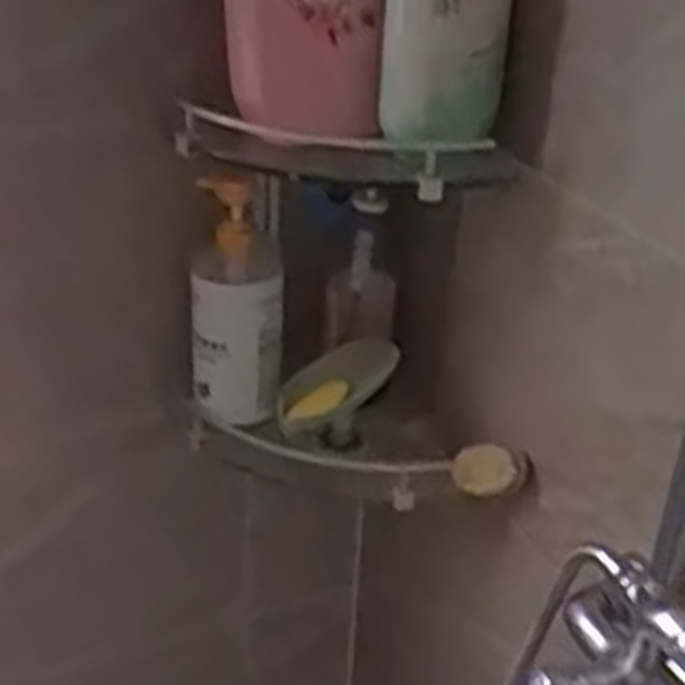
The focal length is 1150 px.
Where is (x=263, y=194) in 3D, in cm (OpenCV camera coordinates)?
(-6.7, -12.2, 96.5)

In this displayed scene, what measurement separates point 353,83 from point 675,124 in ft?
0.89

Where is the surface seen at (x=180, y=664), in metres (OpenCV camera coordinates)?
(-0.172, 0.343, 1.199)

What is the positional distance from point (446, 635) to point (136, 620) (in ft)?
1.21

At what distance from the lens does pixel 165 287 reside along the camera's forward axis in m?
1.39

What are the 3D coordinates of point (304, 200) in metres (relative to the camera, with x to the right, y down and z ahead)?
(-0.034, -0.119, 0.987)

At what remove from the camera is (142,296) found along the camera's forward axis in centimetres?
138.7

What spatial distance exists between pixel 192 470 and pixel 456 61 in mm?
428

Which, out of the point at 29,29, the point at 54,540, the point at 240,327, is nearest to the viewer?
the point at 29,29

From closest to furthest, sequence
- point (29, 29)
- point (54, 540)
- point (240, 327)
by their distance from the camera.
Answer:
1. point (29, 29)
2. point (240, 327)
3. point (54, 540)

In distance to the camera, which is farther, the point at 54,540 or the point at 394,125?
the point at 54,540

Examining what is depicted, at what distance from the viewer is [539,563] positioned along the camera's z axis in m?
0.97

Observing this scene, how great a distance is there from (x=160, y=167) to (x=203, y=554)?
1.320 ft

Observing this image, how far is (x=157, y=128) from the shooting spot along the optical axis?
44.73 inches

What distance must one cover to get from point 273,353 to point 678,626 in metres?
0.41

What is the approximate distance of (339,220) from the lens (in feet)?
3.31

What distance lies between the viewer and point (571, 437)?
92.6 centimetres

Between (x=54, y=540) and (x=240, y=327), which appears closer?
(x=240, y=327)

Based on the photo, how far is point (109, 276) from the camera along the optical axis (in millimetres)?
1329

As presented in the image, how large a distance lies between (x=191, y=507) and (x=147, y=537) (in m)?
0.06

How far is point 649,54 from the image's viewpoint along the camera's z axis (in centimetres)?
79.0

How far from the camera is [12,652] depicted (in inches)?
43.64

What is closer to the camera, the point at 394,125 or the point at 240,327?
the point at 394,125
